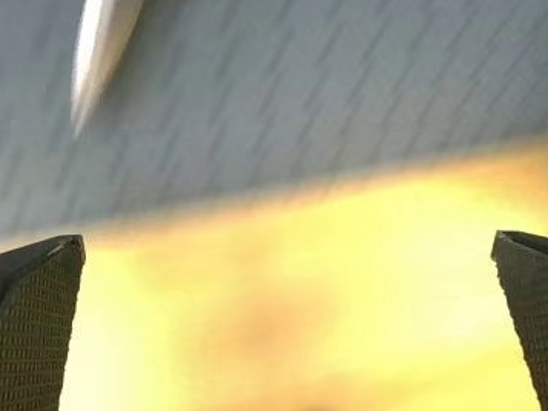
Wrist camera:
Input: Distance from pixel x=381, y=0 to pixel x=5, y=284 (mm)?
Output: Approximately 234 millimeters.
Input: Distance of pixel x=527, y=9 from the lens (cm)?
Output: Approximately 30.6 centimeters.
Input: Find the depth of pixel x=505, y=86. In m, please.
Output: Approximately 0.352 meters.
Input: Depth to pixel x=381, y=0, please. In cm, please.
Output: Approximately 26.9 centimeters.
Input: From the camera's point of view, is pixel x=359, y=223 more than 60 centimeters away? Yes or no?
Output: No.
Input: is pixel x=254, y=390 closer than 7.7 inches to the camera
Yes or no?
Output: No.
